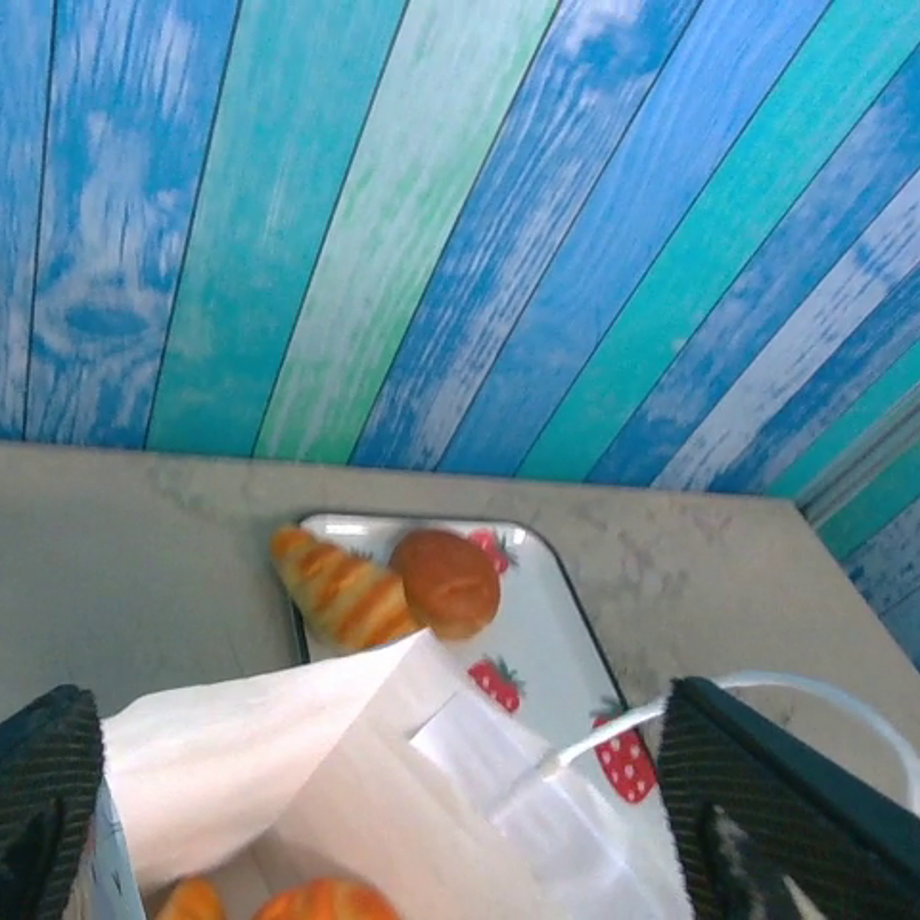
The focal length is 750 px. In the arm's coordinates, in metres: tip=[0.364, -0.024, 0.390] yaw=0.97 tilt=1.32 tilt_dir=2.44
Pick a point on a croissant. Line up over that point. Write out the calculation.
Croissant: pixel (347, 595)
Going straight down, the gripper lands: below the image
Error right in the image ≈ 0.095 m
Error up in the image ≈ 0.277 m
Image right, in the arm's axes = (cos(yaw), sin(yaw)) = (cos(0.97), sin(0.97)) = (0.565, 0.825)
Image up, in the arm's axes = (-sin(yaw), cos(yaw)) = (-0.825, 0.565)
Move = error right * image right + error up * image up = 0.095 * (0.565, 0.825) + 0.277 * (-0.825, 0.565) = (-0.175, 0.235) m
Target = tip + move = (0.364, -0.024) + (-0.175, 0.235) = (0.189, 0.211) m
Distance to move = sqrt((-0.175)^2 + 0.235^2) = 0.293 m
Lined up before the move (within 0.02 m)? 0.293 >= 0.02, so no
